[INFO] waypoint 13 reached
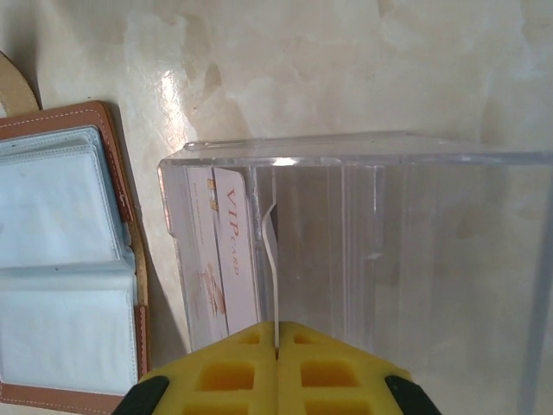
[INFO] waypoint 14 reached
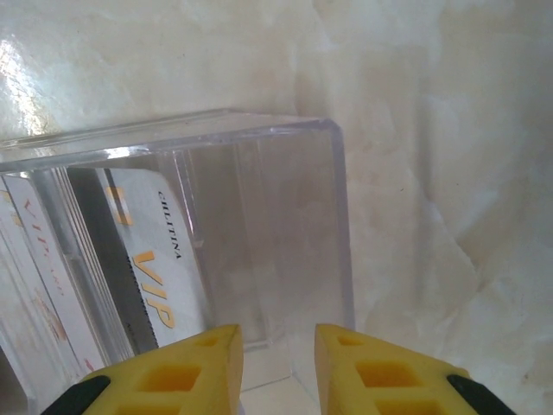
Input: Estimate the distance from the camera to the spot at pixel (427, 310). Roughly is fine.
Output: 6 inches
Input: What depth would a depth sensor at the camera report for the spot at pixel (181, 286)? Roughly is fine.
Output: 4 inches
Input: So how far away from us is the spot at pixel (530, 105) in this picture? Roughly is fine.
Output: 5 inches
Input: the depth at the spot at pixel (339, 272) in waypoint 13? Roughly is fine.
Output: 6 inches
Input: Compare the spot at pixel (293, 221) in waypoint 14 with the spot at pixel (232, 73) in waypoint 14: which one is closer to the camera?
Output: The spot at pixel (232, 73) in waypoint 14
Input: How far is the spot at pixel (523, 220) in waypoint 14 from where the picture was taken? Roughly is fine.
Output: 6 inches
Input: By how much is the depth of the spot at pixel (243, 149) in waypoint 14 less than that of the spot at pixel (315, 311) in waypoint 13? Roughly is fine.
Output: 1 inch
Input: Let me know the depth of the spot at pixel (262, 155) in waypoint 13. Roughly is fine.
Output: 5 inches
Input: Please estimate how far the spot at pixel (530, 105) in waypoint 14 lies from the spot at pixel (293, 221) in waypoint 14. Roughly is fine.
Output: 4 inches
